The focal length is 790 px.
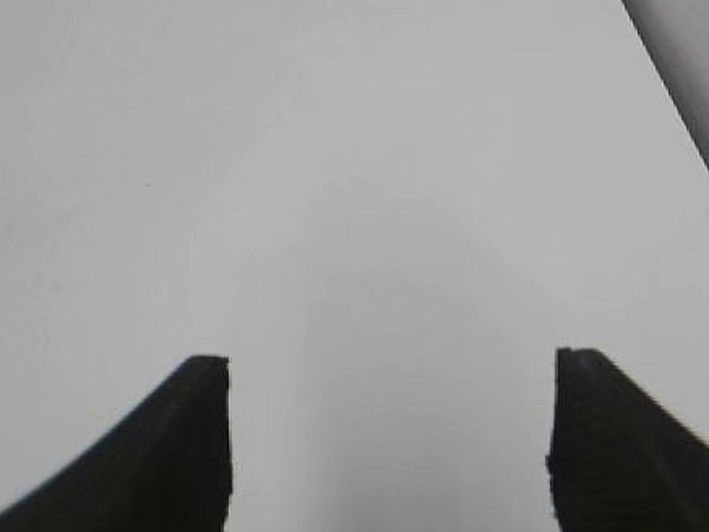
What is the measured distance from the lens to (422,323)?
1.338ft

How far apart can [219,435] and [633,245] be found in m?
0.37

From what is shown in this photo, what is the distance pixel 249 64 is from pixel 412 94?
4.26 inches

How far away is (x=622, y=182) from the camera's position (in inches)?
18.17

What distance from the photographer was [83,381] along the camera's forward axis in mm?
391

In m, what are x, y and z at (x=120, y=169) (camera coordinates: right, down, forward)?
(-0.134, -0.056, 0.467)

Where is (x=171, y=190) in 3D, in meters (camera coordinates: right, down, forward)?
(-0.103, -0.043, 0.457)

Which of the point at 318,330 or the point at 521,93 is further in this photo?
the point at 521,93

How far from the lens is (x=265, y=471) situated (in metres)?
0.37

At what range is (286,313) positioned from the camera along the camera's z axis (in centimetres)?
41.2

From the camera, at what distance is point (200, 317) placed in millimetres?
411

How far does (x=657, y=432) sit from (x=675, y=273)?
36.3 cm

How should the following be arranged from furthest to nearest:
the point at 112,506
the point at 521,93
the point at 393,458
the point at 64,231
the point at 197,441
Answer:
the point at 521,93 > the point at 64,231 > the point at 393,458 > the point at 197,441 > the point at 112,506

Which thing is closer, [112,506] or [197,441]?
[112,506]

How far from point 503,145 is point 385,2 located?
0.15m

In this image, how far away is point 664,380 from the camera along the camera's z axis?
39.0 cm

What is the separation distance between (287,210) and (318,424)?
130 mm

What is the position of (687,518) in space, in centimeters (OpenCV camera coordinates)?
(3.1, 2.4, 7.5)

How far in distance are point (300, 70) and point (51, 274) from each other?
19.9 centimetres

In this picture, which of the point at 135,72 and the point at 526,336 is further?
the point at 135,72

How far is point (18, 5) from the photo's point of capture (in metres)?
0.55

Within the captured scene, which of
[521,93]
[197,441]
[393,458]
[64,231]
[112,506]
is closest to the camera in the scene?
[112,506]

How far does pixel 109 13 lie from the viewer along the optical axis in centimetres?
54.3
